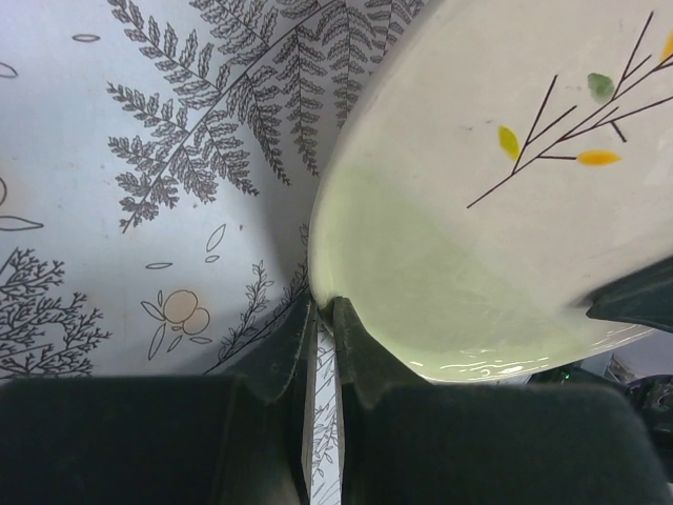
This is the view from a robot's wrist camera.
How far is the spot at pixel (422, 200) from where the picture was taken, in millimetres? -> 130 millimetres
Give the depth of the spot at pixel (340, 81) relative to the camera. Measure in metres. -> 0.141 metres
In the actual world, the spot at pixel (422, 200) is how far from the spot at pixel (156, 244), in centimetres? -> 7.9 centimetres
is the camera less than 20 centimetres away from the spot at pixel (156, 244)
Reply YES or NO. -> YES
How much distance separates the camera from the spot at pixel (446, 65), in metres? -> 0.100 metres
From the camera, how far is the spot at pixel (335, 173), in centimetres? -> 11.5 centimetres
